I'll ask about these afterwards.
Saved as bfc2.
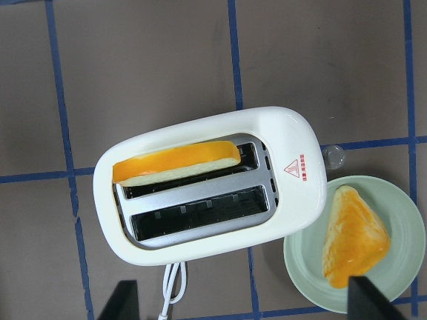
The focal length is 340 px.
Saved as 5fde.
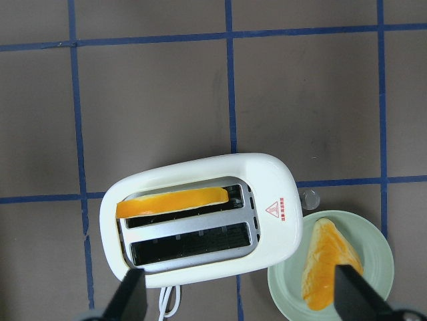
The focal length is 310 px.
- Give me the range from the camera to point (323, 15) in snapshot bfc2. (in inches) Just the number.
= 18
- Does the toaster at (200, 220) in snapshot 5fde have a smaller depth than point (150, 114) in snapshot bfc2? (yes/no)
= Yes
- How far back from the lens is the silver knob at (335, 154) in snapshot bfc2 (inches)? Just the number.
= 13
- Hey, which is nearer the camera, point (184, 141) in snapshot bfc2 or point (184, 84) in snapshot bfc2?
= point (184, 141) in snapshot bfc2
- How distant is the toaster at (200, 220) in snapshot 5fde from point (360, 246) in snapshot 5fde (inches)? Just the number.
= 12
